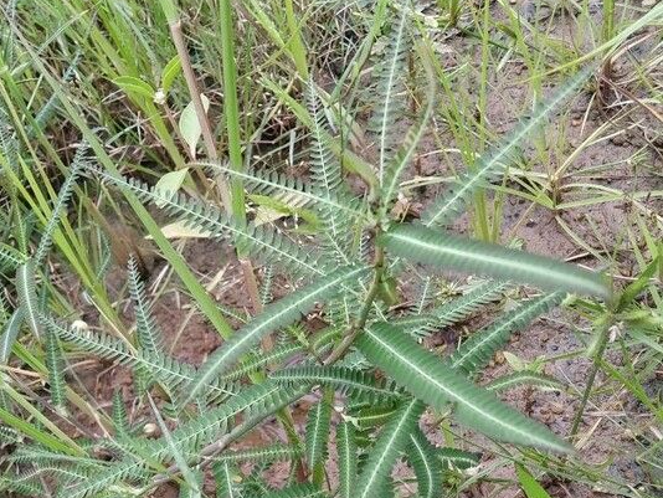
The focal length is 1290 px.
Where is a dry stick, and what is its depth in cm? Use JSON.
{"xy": [214, 155], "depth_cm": 61.0}
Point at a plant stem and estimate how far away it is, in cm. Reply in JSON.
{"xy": [363, 312], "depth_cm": 49.8}
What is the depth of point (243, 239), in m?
0.530
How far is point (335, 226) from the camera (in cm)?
52.5
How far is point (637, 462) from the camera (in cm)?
67.0
